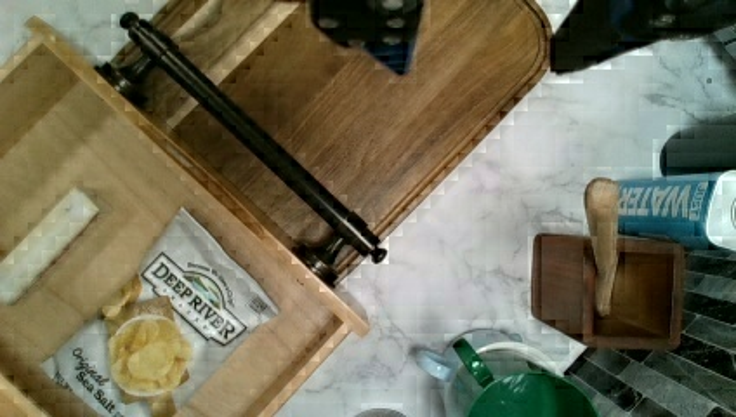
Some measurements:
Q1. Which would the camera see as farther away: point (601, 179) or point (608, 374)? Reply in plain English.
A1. It's point (608, 374).

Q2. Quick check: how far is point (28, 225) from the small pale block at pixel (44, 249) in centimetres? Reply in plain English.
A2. I'd say 5.1 centimetres.

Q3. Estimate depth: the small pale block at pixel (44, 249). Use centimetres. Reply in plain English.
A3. It's roughly 45.9 centimetres from the lens.

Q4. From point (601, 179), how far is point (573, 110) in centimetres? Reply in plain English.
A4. Close to 29.5 centimetres.

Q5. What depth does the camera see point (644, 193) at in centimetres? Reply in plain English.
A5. Roughly 49.3 centimetres from the viewpoint.

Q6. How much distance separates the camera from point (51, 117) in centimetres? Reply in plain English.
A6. That's 49.6 centimetres.

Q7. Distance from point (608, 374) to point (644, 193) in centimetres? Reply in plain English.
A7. Roughly 17.2 centimetres in a straight line.

